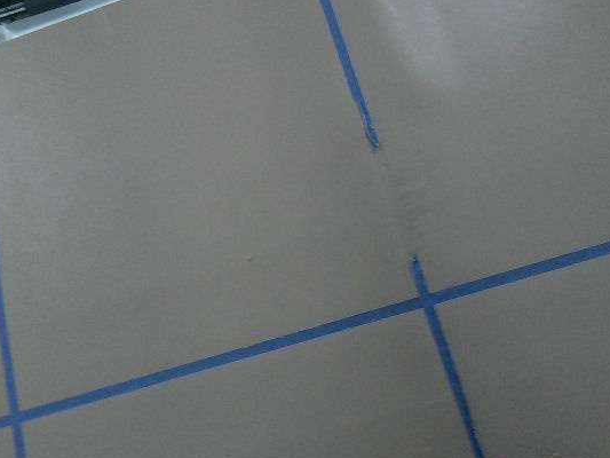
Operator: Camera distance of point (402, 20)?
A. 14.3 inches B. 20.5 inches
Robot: B. 20.5 inches
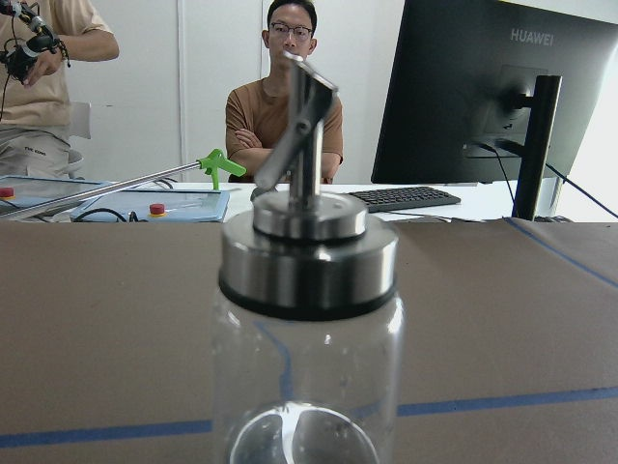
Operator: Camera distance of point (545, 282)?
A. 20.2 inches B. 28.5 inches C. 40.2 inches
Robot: A. 20.2 inches
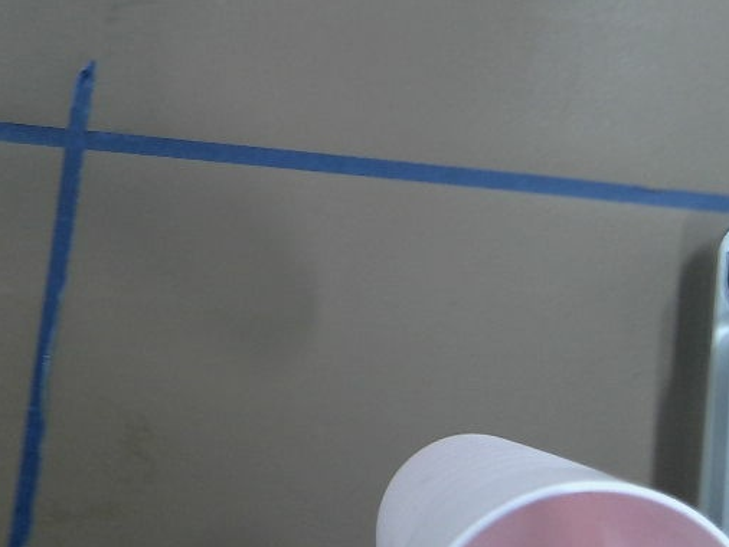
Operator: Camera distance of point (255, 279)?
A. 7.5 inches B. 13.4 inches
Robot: B. 13.4 inches
